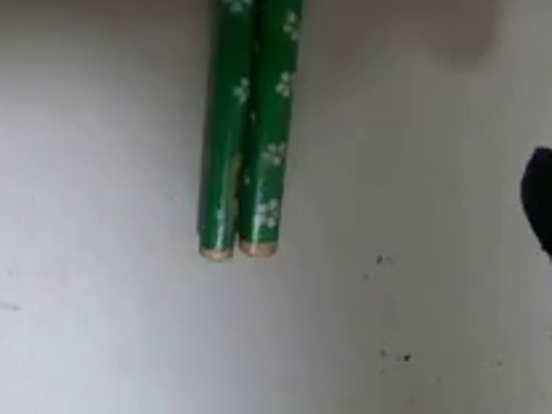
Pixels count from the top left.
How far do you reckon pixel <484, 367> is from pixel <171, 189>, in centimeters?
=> about 7.9 cm
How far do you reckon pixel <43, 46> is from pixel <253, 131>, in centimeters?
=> about 4.0 cm
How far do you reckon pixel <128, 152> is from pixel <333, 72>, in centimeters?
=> about 4.0 cm
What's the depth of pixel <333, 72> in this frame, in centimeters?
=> about 16.2 cm
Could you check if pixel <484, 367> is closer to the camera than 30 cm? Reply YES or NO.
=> YES
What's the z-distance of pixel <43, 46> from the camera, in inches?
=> about 5.8 in
